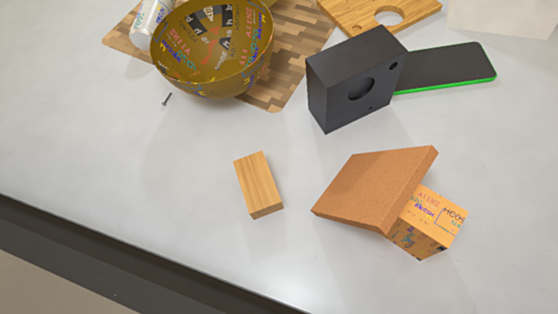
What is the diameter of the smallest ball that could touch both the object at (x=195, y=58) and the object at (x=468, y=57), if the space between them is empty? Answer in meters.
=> 0.17
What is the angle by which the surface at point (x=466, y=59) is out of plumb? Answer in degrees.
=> 90
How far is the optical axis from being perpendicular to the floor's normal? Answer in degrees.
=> 63
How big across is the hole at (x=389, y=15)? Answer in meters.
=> 0.05
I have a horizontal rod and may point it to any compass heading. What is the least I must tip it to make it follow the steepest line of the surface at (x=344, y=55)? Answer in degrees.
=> 0
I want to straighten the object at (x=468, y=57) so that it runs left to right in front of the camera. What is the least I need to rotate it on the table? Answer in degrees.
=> 5
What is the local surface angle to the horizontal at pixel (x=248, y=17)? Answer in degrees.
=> 69
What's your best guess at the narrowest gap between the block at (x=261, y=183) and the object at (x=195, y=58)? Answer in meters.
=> 0.09
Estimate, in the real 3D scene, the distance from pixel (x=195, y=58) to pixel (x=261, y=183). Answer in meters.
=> 0.26
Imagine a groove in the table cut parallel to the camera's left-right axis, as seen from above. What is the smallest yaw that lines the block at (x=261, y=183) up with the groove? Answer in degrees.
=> 70
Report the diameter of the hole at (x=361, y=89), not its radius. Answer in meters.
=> 0.04
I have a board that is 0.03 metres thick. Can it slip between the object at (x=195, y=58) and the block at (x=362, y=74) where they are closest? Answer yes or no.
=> yes
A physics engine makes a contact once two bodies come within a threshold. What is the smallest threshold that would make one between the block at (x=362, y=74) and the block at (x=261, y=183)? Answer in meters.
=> 0.09
